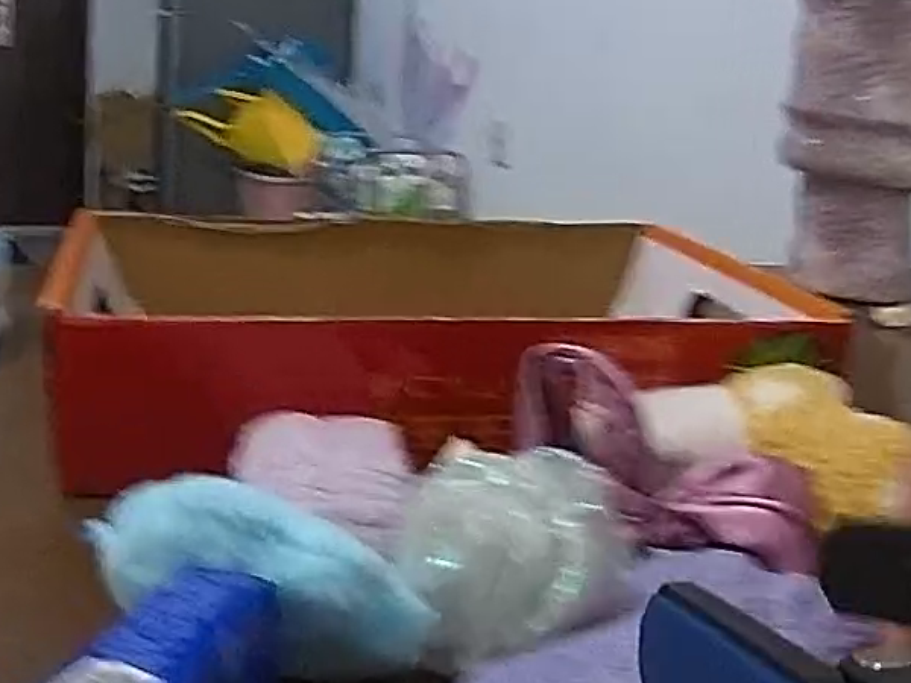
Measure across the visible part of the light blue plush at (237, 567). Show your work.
True span ≈ 8.4 cm
Endpoints: (107, 515), (424, 643)
Apparent span = √((424 - 107)² + (643 - 515)²) = 342 px
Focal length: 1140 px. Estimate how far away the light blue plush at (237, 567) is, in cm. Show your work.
Distance from the camera = focal length · true span / apparent span = 1140 · 8.4 / 342 = 28.0 cm
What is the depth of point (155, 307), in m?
0.62
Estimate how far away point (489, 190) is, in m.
2.23
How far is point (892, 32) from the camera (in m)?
0.73
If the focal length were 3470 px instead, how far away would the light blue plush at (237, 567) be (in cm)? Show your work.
Distance from the camera = focal length · true span / apparent span = 3470 · 8.4 / 342 = 85.2 cm
